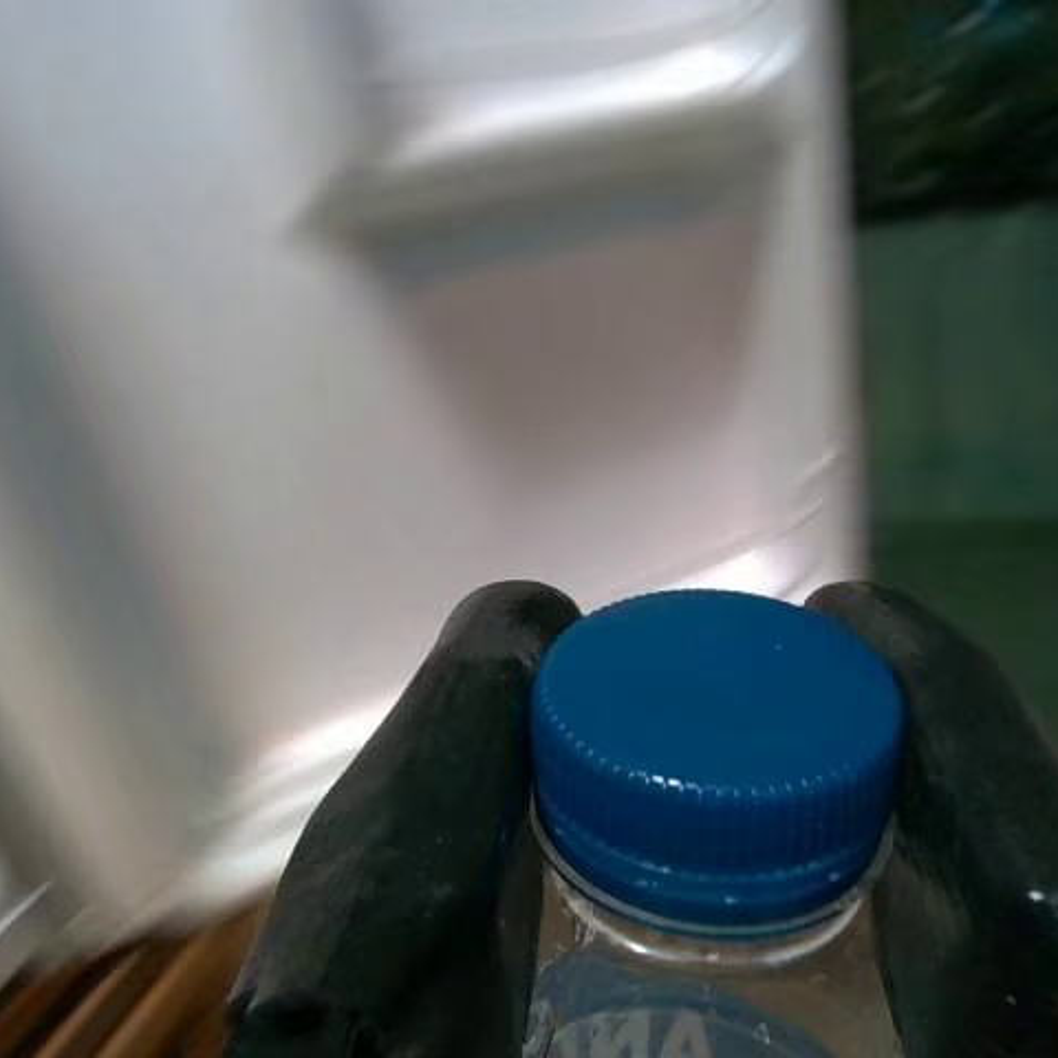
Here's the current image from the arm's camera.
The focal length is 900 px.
Question: What would you say the width of the blue cap is? Answer in a sentence.
Answer: I'd say 26 mm.

Question: Give the depth of the blue cap relative to the camera. Answer in a sentence.
Answer: Its depth is about 66 mm.

